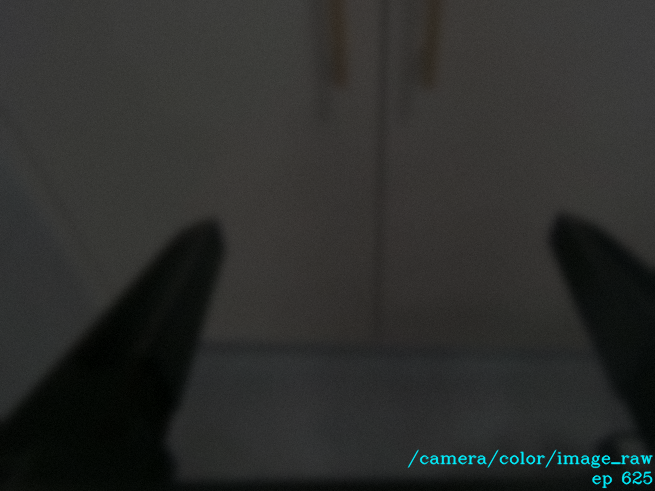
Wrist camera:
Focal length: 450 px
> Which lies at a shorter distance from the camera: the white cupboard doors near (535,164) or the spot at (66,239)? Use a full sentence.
Of the white cupboard doors near (535,164) and the spot at (66,239), the lower depth value goes to the white cupboard doors near (535,164).
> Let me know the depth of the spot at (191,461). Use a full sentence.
From where the picture was taken, the spot at (191,461) is about 68.4 cm away.
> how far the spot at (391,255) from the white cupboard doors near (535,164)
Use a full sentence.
The Euclidean distance from the spot at (391,255) to the white cupboard doors near (535,164) measures 19.5 cm.
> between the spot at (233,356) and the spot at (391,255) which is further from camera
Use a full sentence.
Between the spot at (233,356) and the spot at (391,255), the object deeper in the scene is the spot at (233,356).
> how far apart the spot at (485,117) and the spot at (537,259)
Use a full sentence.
Measured point to point, the spot at (485,117) and the spot at (537,259) are 21.8 cm apart.
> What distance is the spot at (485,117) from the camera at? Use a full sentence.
The photo places the spot at (485,117) at a depth of 41.8 cm.
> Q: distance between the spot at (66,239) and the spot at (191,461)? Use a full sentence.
The straight-line distance between the spot at (66,239) and the spot at (191,461) is 37.2 cm.
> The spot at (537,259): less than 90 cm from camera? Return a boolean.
True
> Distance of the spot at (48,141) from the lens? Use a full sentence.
From the lens, the spot at (48,141) is about 47.9 cm away.
